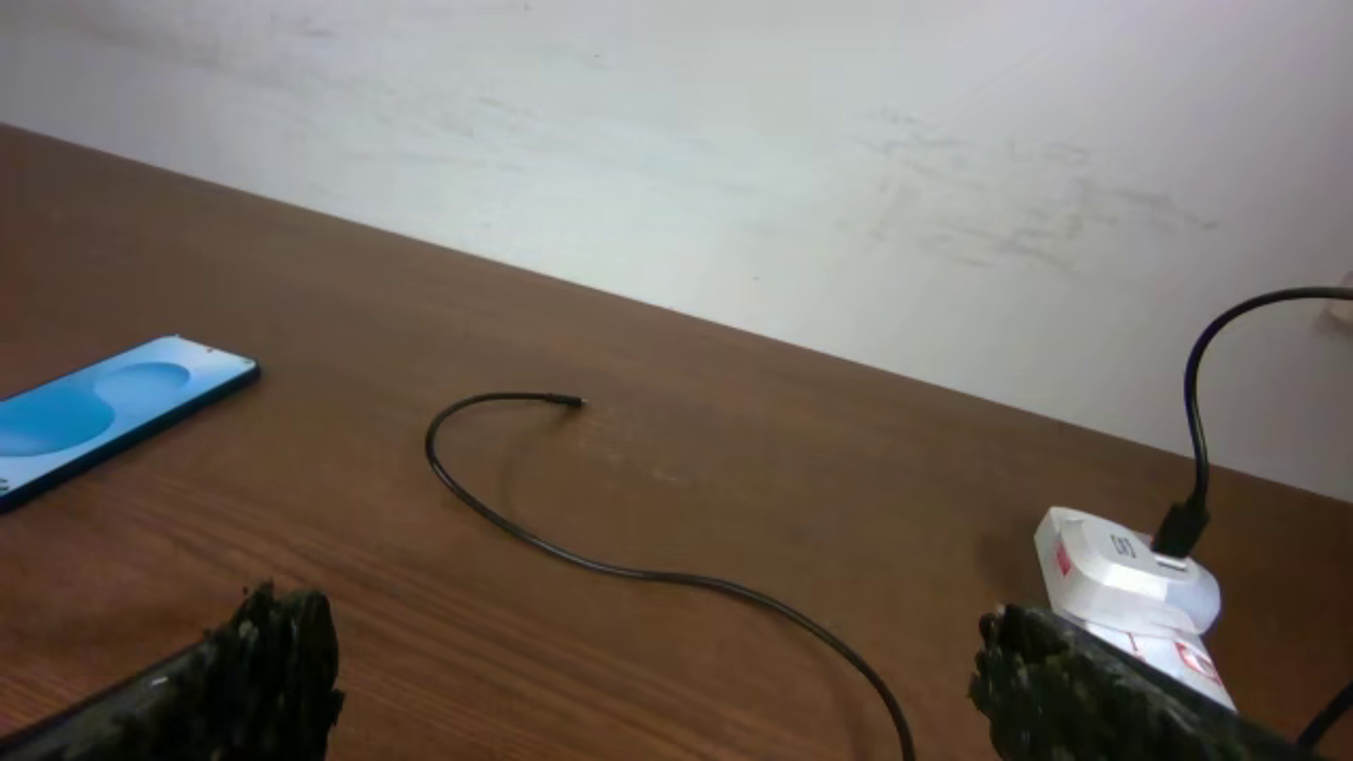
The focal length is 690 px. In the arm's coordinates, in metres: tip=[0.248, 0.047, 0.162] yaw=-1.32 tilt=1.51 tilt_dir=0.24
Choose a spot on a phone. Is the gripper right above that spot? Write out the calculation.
Phone: at (77, 419)
Spot straight below the gripper: below the picture
Error right in the picture ~ -0.291 m
Error up in the picture ~ 0.237 m
Picture right, in the arm's axes = (cos(yaw), sin(yaw)) = (cos(-1.32), sin(-1.32)) = (0.248, -0.969)
Picture up, in the arm's axes = (-sin(yaw), cos(yaw)) = (0.969, 0.248)
Move = error right * picture right + error up * picture up = -0.291 * (0.248, -0.969) + 0.237 * (0.969, 0.248) = (0.157, 0.341) m
New position = tip + move = (0.248, 0.047) + (0.157, 0.341) = (0.405, 0.388) m
Length of the move = sqrt(0.157**2 + 0.341**2) = 0.375 m
Lined up (within 0.02 m)? 0.375 >= 0.02, so no
